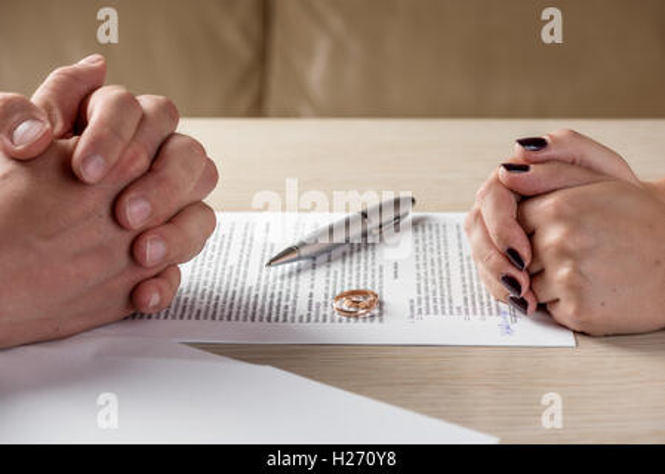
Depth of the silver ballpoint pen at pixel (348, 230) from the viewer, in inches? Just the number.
34.2
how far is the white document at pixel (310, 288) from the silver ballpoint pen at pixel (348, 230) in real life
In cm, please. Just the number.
7.2
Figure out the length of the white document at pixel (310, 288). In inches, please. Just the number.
11.1
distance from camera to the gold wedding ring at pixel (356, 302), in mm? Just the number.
786
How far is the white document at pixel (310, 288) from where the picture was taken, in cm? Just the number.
81.2
